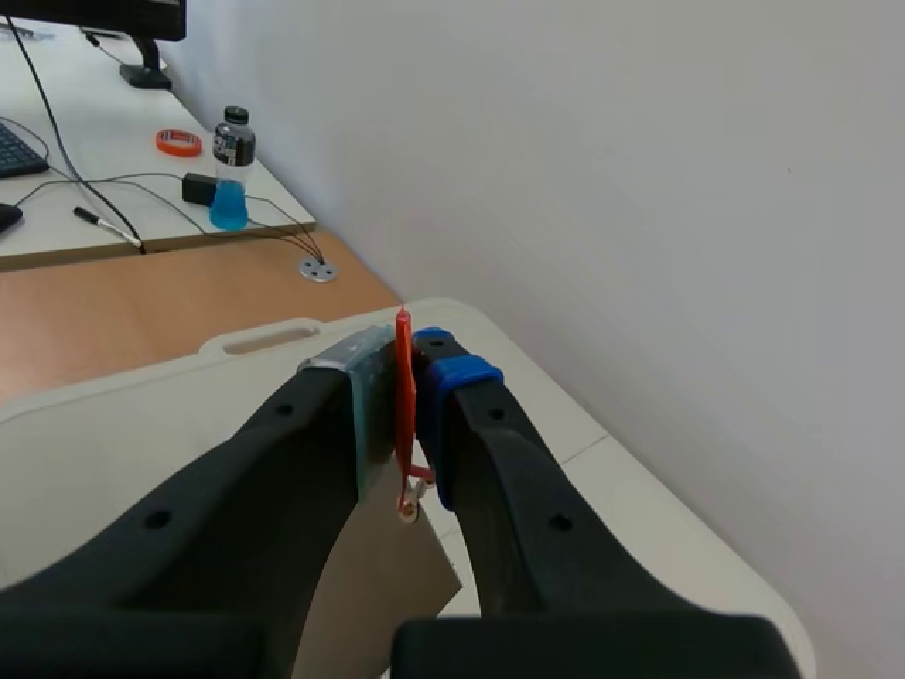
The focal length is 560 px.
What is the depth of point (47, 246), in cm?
85.4
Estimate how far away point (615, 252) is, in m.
0.713
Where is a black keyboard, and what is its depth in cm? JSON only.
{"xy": [23, 166], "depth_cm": 96.6}
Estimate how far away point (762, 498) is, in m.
0.646
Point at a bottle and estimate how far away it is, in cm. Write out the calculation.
Position in the image: (234, 137)
Opposite edges: (229, 230), (236, 107)
Apparent size = √((236 - 229)² + (230 - 107)²) = 123 px
Actual size ≈ 22.6 cm
Distance from the camera = focal length · actual size / apparent size = 560 · 22.6 / 123 = 102.9 cm
